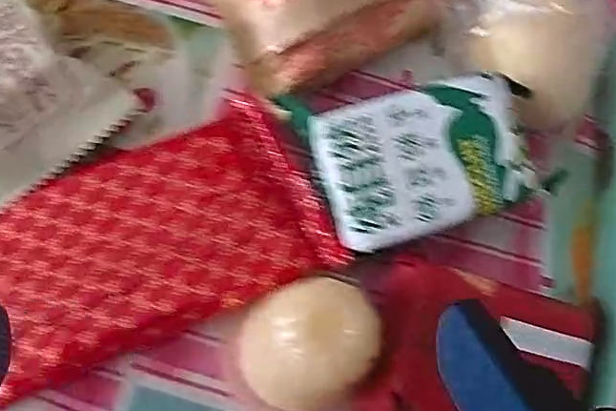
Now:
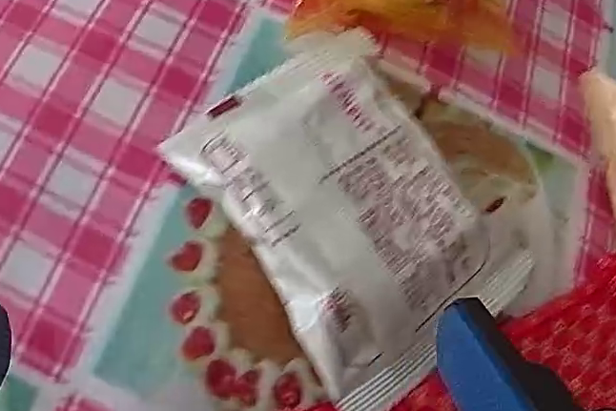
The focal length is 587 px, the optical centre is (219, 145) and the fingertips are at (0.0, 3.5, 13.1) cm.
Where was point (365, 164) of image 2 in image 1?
out of view
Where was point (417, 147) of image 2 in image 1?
[19, 17]
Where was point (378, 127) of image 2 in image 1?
out of view
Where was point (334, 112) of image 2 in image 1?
out of view
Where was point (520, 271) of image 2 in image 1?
[121, 106]
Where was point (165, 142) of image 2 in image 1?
out of view
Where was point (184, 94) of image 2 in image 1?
out of view
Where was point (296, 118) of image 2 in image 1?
out of view
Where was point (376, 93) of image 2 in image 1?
out of view
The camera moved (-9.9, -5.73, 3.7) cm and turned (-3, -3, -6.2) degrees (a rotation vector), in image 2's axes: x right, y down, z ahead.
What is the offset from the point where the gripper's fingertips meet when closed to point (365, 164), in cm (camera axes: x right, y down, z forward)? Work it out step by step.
Same point in image 1: out of view, so can't triangulate
Depth by eye ≈ 13.7 cm
Right of the camera = (x - centre x) · depth / focal length = (365 - 219) · 13.7 / 587 = 3.4 cm
Down from the camera = (y - centre y) · depth / focal length = (164 - 145) · 13.7 / 587 = 0.4 cm
From the fingertips = (right, down, depth) - fingertips = (3.4, 0.4, 13.7) - (0.0, 3.5, 13.1) = (3.4, -3.1, 0.6) cm
Between the fingers? no
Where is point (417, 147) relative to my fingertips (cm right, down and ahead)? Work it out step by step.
Same point in image 1: (19, 17)
Lens distortion: large, but it has little effect on this depth
With the camera's turn undone = (19, 17) rotated by (3, 3, 6.2) degrees = (67, -33)
Parallax in x = 67 - 417 = -350 px
Pixels from centre = 67 - 219 = -152 px
Depth = (focal length · move right - pixels from centre · move ahead) / parallax = (587 · (-9.9) - (-152) · 3.7) / (-350) = (-5811.3 - (-562.4)) / (-350) = -5248.9 / (-350) = 15.0 cm
Right of the camera ≈ 5.3 cm
Down from the camera ≈ 0.0 cm
From the fingertips = (right, down, depth) - fingertips = (5.3, 0.0, 15.0) - (0.0, 3.5, 13.1) = (5.3, -3.5, 1.9) cm
Between the fingers? no
